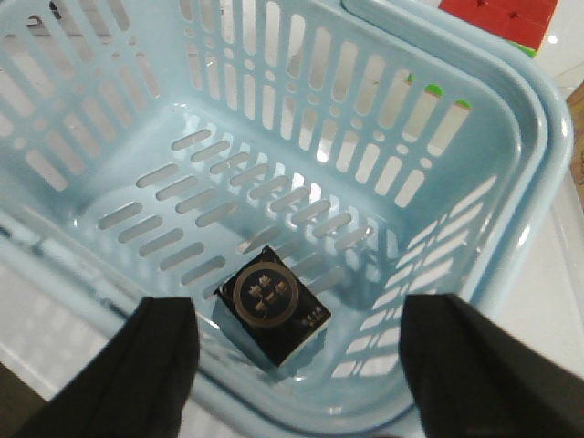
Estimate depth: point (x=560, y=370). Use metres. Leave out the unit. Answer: 0.078
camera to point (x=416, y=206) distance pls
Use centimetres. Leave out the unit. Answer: 35.3
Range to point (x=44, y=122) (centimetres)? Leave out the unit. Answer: 31.4
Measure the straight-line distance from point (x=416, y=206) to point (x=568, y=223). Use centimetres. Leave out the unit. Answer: 15.9
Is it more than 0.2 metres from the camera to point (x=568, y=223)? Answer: Yes
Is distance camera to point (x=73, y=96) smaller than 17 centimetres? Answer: No
